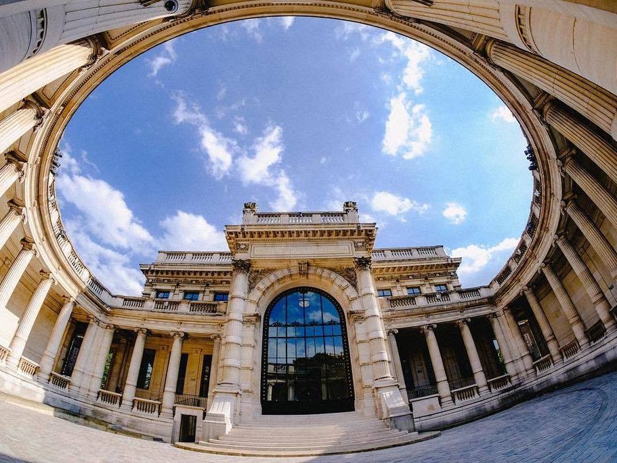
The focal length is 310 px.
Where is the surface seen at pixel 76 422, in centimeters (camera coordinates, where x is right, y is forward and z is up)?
(-1131, 1539, -935)

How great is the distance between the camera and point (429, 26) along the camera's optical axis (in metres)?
11.2

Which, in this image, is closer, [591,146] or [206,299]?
[591,146]

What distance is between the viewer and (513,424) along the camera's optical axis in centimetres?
1028

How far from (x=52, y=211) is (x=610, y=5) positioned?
2132cm

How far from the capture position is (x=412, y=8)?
9553 millimetres

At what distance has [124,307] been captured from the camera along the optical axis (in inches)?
824

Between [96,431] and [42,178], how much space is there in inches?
445

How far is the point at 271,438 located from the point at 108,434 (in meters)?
6.18

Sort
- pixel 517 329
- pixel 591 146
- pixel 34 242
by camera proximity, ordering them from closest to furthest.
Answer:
pixel 591 146 → pixel 34 242 → pixel 517 329

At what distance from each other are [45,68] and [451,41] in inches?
504

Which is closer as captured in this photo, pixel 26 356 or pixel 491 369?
pixel 26 356

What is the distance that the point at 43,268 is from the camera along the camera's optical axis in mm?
16674

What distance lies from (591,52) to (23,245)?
21.5m

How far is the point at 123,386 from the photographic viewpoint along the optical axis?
70.4 ft

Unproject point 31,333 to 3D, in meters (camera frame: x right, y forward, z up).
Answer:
(-16.20, 18.45, -6.00)

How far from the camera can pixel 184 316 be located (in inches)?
819

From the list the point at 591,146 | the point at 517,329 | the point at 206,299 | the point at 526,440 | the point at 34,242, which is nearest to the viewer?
the point at 526,440

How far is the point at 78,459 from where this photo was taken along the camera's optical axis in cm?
661

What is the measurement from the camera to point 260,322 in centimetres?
1892

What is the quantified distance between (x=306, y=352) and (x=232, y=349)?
14.7ft

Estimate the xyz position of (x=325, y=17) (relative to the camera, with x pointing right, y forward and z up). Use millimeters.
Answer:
(696, 12762, 8673)

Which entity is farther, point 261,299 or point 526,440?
point 261,299
